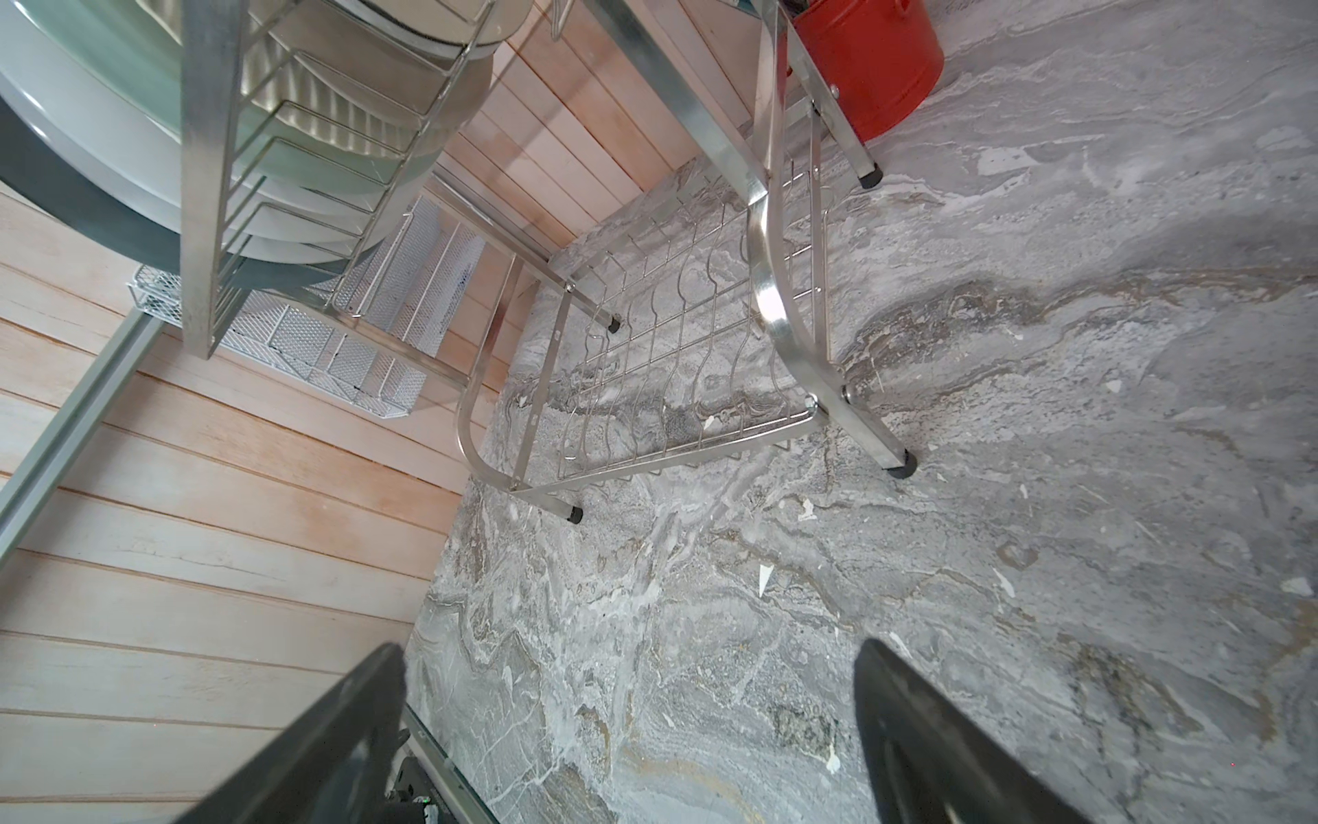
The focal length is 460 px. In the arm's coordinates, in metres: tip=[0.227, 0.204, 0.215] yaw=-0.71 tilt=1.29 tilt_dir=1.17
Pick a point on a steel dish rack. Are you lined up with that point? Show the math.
Steel dish rack: pixel (707, 284)
Spot straight below the gripper: (957, 740)
Gap right in the picture ≈ -0.077 m
Gap up in the picture ≈ 0.372 m
Picture right, in the arm's axes = (cos(yaw), sin(yaw)) = (cos(-0.71), sin(-0.71)) = (0.758, -0.652)
Picture up, in the arm's axes = (-sin(yaw), cos(yaw)) = (0.652, 0.758)
Move = gap right × picture right + gap up × picture up = -0.077 × (0.758, -0.652) + 0.372 × (0.652, 0.758) = (0.184, 0.332) m
Target = tip + move = (0.227, 0.204) + (0.184, 0.332) = (0.411, 0.536) m
Distance to move = √(0.184² + 0.332²) = 0.380 m
Lined up (within 0.02 m)? 0.380 ≥ 0.02, so no
